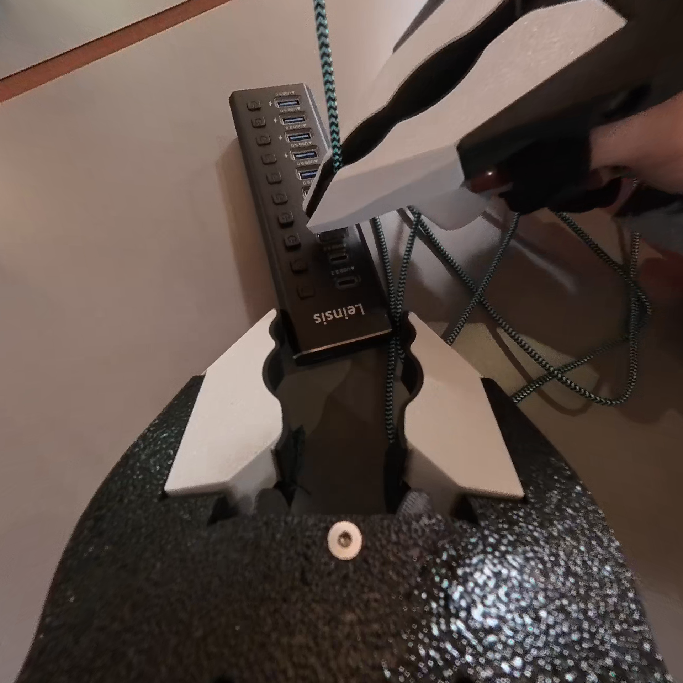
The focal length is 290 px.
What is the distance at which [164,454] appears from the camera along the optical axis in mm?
68

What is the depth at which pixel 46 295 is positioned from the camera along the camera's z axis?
14.8 centimetres

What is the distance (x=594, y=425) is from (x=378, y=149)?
167 millimetres

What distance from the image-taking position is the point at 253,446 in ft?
0.228

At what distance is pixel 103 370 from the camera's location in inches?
5.48

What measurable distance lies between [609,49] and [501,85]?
0.022 meters

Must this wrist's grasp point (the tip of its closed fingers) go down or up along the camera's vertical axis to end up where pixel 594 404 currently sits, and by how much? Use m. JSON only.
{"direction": "down", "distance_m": 0.048}

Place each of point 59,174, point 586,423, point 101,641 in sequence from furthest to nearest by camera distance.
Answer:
point 59,174, point 586,423, point 101,641

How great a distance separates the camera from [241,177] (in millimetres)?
180

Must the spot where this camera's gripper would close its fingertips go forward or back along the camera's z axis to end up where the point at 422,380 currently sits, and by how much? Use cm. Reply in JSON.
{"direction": "back", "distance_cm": 6.1}

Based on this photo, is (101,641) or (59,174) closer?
(101,641)

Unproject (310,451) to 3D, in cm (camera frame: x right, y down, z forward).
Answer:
(-1.5, 5.2, 13.4)

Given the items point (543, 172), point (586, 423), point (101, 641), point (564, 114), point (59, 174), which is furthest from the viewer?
point (59, 174)

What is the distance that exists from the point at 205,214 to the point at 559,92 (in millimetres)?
167

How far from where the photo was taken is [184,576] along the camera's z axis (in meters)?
0.045

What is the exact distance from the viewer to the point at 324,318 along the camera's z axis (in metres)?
0.129

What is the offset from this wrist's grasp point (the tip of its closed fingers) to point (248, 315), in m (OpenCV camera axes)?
(-0.050, 0.002, 0.001)

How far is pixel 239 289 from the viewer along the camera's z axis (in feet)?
0.515

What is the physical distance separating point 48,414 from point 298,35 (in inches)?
12.01

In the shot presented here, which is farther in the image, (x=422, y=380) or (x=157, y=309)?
(x=157, y=309)

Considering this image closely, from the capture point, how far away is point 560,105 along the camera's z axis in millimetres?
71

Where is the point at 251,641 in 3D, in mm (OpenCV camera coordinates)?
(-12, 41, 39)

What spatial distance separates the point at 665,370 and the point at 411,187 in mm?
180

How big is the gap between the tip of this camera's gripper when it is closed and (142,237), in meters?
0.122

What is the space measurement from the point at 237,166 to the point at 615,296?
0.804 feet

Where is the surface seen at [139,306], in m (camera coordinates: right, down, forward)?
(-0.106, -0.018, 0.150)
